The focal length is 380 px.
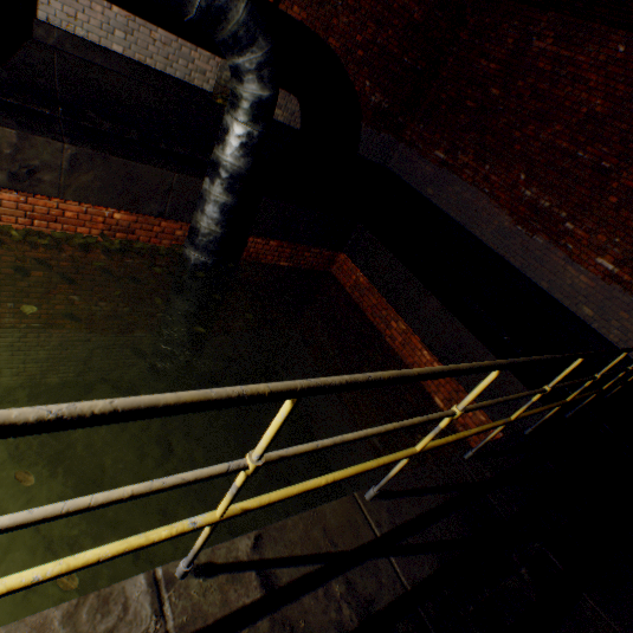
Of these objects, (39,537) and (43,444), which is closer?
(39,537)

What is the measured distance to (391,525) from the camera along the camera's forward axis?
2393 mm

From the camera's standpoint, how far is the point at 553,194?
6.95 metres

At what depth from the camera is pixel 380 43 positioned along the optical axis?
7.67 m

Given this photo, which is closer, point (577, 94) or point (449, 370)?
point (449, 370)

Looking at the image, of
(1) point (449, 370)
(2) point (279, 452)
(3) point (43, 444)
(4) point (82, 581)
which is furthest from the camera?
(3) point (43, 444)

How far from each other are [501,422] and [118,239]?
210 inches

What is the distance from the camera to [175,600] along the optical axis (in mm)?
1604

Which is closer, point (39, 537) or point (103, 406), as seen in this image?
point (103, 406)

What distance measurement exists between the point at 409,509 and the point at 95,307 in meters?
5.61

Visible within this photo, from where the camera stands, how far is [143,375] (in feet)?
24.9

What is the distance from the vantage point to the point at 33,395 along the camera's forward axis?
20.9 feet

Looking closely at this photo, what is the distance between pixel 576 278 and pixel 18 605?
970 cm

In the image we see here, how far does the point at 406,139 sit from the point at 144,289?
7194 mm

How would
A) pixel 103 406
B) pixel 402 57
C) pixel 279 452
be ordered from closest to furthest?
pixel 103 406, pixel 279 452, pixel 402 57

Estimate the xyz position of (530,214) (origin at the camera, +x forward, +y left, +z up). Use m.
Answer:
(7.23, -4.04, 1.91)

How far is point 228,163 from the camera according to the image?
16.7 feet

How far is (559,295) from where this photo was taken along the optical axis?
6805 mm

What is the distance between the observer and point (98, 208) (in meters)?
5.07

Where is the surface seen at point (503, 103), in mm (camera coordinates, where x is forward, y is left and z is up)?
(7708, -3730, 4236)

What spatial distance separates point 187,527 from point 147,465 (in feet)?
21.7

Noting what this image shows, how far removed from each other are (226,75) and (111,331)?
15.8ft

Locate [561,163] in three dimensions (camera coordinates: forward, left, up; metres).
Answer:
(6.86, -4.37, 2.71)
